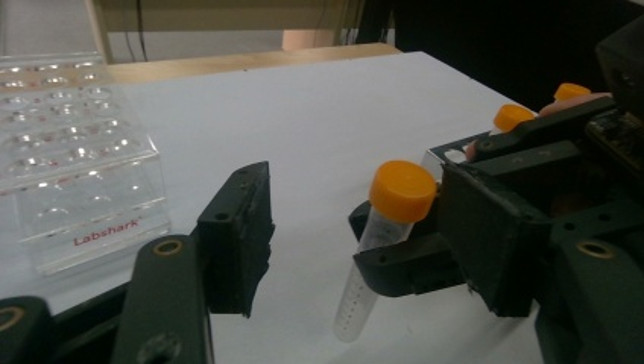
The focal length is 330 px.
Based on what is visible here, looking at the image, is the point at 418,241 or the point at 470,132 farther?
the point at 470,132

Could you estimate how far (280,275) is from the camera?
23.5 centimetres

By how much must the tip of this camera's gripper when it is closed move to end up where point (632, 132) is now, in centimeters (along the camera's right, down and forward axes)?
(10.3, -2.5, 0.5)

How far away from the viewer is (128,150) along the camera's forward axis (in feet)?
0.656

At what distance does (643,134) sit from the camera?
0.383ft

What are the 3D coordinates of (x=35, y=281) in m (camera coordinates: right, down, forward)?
(-0.175, 0.061, 0.200)

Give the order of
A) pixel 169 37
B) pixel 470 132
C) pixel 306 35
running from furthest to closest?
pixel 169 37 > pixel 306 35 > pixel 470 132

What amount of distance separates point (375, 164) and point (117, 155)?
24.1cm

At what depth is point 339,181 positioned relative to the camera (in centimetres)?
32.3

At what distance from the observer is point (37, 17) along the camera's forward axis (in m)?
2.093

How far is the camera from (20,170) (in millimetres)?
174

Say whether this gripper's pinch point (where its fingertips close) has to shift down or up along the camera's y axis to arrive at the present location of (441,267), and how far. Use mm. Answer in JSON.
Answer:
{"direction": "down", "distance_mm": 23}

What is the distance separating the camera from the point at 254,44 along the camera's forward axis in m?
2.321

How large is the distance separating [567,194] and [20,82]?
1.117 feet

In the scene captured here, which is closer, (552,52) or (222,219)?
(222,219)

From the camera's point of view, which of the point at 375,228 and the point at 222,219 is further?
the point at 375,228

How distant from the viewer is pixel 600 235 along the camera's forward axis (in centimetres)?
9.8

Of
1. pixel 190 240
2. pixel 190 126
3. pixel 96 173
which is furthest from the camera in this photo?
pixel 190 126

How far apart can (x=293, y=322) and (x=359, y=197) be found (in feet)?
0.444

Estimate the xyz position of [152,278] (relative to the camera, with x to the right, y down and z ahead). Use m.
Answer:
(-0.032, 0.018, 0.062)

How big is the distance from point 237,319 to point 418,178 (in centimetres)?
15.3

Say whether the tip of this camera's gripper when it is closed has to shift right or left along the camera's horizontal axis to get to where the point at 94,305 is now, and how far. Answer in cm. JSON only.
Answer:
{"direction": "left", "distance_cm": 5.4}

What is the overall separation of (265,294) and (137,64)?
0.417 meters

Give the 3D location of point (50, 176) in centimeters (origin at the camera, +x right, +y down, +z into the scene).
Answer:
(-14.4, -0.3, 17.4)

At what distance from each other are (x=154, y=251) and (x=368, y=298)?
116 mm

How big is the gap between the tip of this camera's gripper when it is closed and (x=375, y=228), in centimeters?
1.9

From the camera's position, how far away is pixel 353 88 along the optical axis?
488 mm
